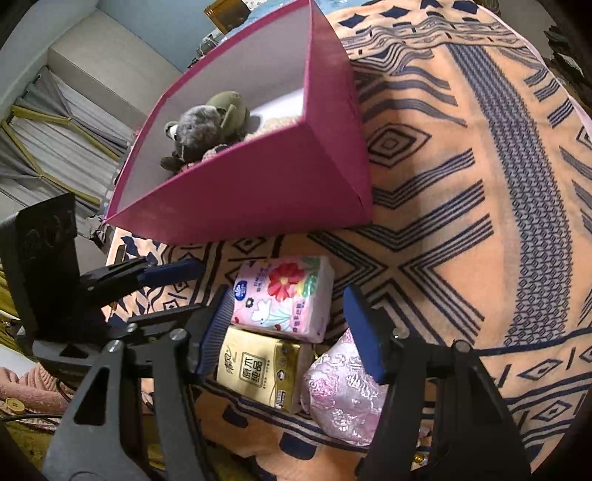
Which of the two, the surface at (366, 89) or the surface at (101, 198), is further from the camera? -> The surface at (101, 198)
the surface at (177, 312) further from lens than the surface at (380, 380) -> Yes
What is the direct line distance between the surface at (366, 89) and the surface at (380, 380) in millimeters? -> Roughly 248 millimeters
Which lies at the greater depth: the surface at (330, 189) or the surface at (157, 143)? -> The surface at (157, 143)
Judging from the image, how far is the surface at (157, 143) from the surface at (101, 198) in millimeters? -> Roughly 2476 millimeters
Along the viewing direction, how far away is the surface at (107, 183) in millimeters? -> Roughly 1973 millimeters
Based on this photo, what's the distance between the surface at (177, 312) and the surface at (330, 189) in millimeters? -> Roughly 110 millimeters
